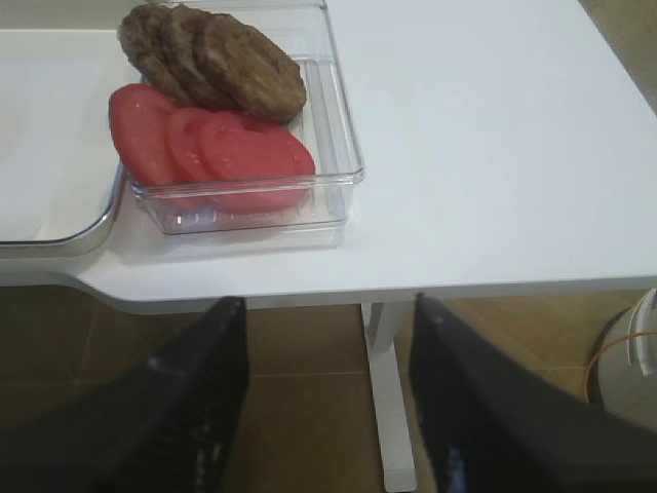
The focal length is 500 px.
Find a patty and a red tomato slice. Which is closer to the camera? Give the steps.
Patty: pixel (236, 57), depth: about 34.8 cm
Red tomato slice: pixel (140, 110), depth: about 29.6 cm
Depths: 29.6 < 34.8
Answer: red tomato slice
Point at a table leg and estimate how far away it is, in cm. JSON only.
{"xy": [395, 461], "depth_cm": 95.9}
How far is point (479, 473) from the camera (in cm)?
7.3
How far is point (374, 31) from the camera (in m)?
0.466
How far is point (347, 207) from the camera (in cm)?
33.5
